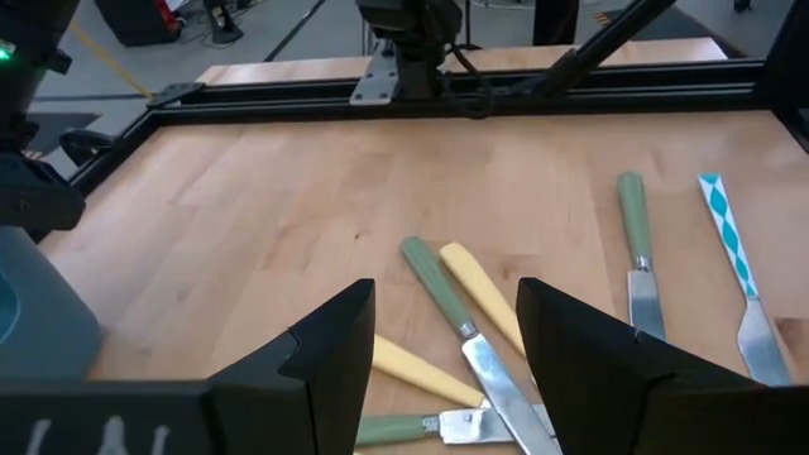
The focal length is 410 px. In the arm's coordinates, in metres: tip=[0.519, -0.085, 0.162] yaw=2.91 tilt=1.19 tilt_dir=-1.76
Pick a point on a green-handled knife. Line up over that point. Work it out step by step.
Green-handled knife: at (441, 297)
Where the gripper would land: below the picture
Gap right in the picture ≈ -0.001 m
Gap up in the picture ≈ 0.119 m
Picture right, in the arm's axes = (cos(yaw), sin(yaw)) = (cos(2.91), sin(2.91)) = (-0.973, 0.230)
Picture up, in the arm's axes = (-sin(yaw), cos(yaw)) = (-0.230, -0.973)
Move = gap right * picture right + gap up * picture up = -0.001 * (-0.973, 0.230) + 0.119 * (-0.230, -0.973) = (-0.026, -0.116) m
Target = tip + move = (0.519, -0.085) + (-0.026, -0.116) = (0.493, -0.201) m
Distance to move = sqrt((-0.026)^2 + (-0.116)^2) = 0.119 m
Lined up before the move (within 0.02 m)? 0.119 >= 0.02, so no
